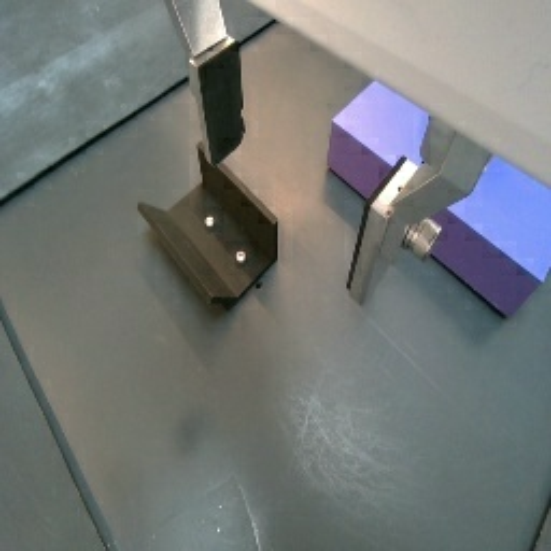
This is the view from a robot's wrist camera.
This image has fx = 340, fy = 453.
How far away from the viewer does the fixture seen at [209, 233] sit?
The fixture seen at [209, 233] sits about 36.2 cm away.
Taking depth into account, what's the distance between the point at [222, 237] and the fixture seen at [209, 233]?
About 1.5 cm apart.
Distance of the platform seen at [384, 138] from the lens?
35.6 cm or so.
Need depth of the point at [341, 526] from the camera.
That's 25.2 cm.
How far does the point at [311, 250] lie from the point of view of this shot?
Somewhere near 36.1 cm.
What's the range from the camera to the point at [218, 407]?
Approximately 29.0 cm.
Which one is more in the foreground, the point at [315, 349] or the point at [222, 237]?
The nearer one is the point at [315, 349].
Please report the distance between the lens and the point at [166, 304].
33.3 cm or so.
